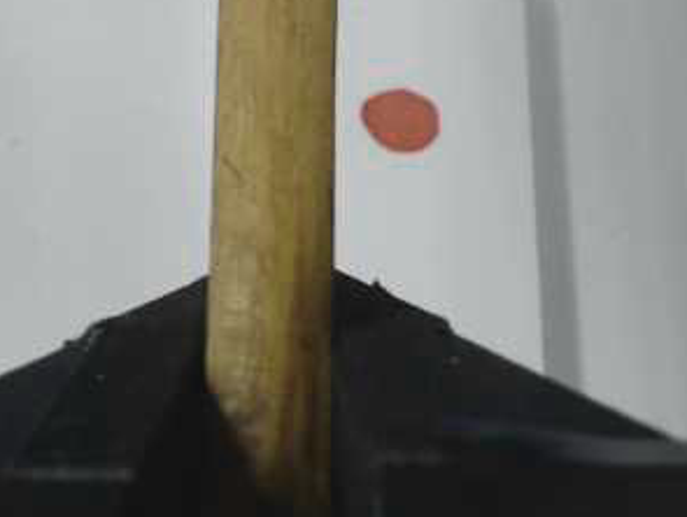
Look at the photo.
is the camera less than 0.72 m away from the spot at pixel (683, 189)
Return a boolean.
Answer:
true
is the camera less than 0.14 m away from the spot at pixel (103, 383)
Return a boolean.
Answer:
true
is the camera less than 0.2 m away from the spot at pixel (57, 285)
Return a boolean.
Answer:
false
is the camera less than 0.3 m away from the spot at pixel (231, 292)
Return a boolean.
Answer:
true
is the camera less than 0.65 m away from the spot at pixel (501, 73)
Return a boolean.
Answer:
true
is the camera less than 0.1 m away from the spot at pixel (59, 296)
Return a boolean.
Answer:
false
